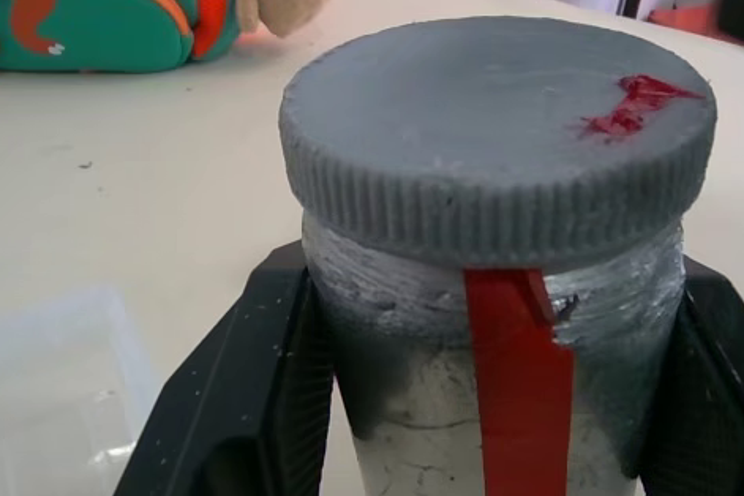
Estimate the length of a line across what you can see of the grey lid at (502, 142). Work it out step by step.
Real size ≈ 4.3 cm
Edge pixels: (283, 142), (711, 142)
Size in the image = 711 - 283 = 428 px
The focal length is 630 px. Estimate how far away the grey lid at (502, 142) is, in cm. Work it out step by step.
Depth = focal length * real size / size in the image = 630 * 4.3 / 428 = 6.3 cm
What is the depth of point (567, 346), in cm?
6.1
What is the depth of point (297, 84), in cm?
7.3
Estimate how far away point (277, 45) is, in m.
0.509
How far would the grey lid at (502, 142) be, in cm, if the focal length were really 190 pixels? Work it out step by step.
Depth = focal length * real size / size in the image = 190 * 4.3 / 428 = 1.9 cm
